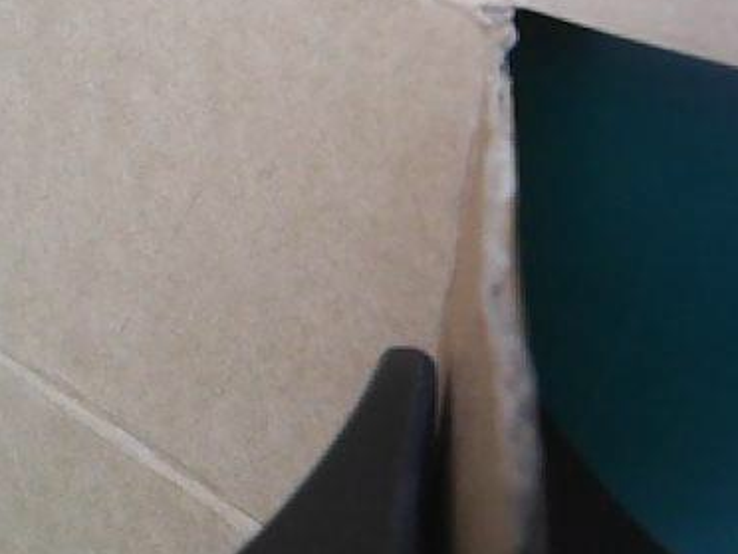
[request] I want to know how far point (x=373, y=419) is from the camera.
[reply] 0.101 meters
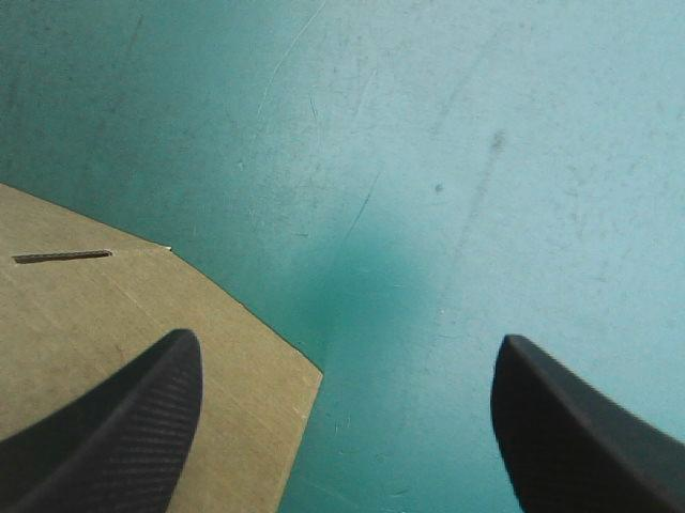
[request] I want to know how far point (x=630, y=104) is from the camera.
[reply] 0.266 meters
